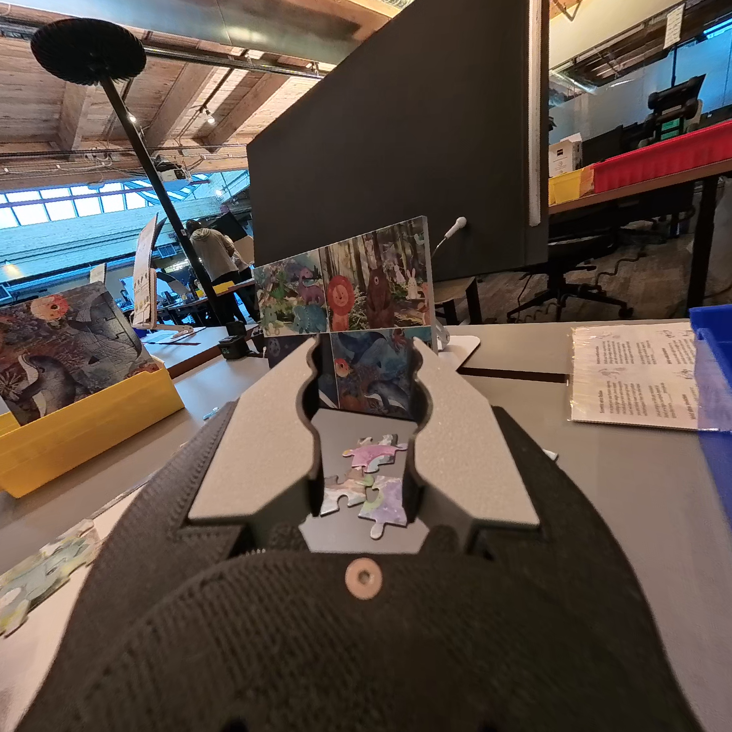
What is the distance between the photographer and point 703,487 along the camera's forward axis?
0.206m

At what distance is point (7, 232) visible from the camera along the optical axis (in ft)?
15.792

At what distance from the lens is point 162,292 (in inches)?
196.49

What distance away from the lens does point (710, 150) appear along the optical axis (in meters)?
0.993

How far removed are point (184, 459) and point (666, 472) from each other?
0.306 meters

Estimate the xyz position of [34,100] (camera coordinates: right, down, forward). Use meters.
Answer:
(-3.931, -3.149, 3.641)

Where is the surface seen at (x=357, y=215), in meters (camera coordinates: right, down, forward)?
(-0.011, -0.197, 0.400)

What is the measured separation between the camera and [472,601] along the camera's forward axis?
4.7cm

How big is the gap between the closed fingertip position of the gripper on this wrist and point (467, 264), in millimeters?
220

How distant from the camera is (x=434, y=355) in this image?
0.382 ft

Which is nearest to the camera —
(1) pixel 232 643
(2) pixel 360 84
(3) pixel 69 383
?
(1) pixel 232 643

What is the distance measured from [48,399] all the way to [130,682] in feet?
2.371

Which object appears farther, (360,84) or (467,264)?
(360,84)

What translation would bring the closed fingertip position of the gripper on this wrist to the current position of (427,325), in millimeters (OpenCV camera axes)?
(65, -29, 175)

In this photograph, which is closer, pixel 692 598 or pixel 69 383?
pixel 692 598

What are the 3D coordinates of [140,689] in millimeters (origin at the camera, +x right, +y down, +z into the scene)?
(-29, 41, 39)

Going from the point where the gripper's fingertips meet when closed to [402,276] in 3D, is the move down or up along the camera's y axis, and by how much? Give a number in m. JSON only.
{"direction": "up", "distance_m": 0.083}

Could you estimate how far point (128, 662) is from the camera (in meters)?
0.041

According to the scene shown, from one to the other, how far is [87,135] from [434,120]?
6.687m

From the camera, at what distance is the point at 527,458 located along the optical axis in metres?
0.075

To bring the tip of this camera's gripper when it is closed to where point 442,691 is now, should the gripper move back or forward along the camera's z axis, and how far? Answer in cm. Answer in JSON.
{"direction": "back", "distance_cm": 11.3}

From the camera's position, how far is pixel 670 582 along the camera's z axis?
0.168 metres

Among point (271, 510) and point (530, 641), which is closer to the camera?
point (530, 641)

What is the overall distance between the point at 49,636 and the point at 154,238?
1.332 m

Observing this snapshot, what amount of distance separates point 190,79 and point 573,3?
17.654ft

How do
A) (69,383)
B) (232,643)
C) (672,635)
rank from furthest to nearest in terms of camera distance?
(69,383)
(672,635)
(232,643)

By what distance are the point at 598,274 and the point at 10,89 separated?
6312 millimetres
